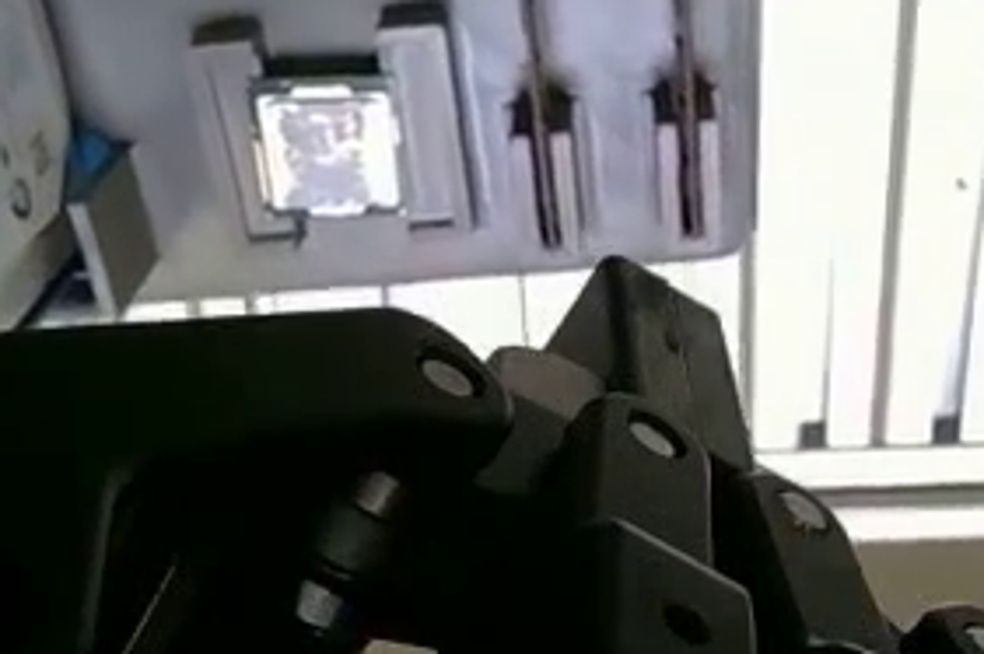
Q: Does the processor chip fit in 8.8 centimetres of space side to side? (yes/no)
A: yes
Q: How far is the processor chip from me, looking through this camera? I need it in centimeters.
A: 34.6 centimetres, roughly.
